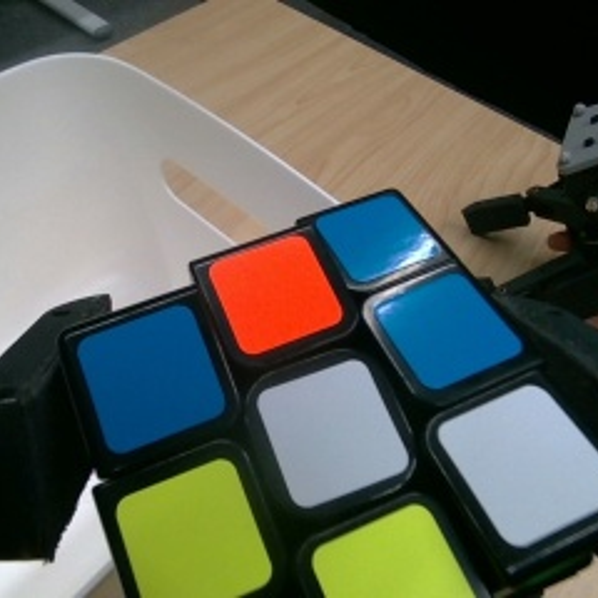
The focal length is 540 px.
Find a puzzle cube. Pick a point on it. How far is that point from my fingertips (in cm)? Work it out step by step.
Where the fingertips would meet: at (290, 335), depth: about 11.4 cm
Puzzle cube: at (340, 424), depth: about 7.0 cm
Forward = object depth - fingertip depth = 7.0 - 11.4 = -4.4 cm
Right of the fingertips: about 0.3 cm
Down from the fingertips: about 0.9 cm
Distance = sqrt(forward^2 + right^2 + down^2) = sqrt((-4.4)^2 + 0.3^2 + 0.9^2) = 4.5 cm
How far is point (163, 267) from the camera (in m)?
0.32
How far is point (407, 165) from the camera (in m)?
0.43
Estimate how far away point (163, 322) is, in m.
0.08
